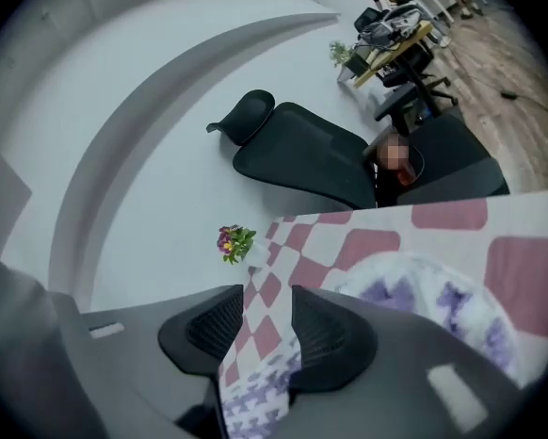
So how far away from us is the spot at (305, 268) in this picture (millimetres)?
I'd estimate 248 mm.
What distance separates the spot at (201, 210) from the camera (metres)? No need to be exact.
Roughly 0.51 m.
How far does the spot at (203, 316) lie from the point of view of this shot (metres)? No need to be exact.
About 0.06 m.
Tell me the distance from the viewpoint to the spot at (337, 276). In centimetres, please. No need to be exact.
The spot at (337, 276) sits about 18 cm away.
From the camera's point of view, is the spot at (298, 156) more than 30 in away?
no
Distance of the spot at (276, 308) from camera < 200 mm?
no
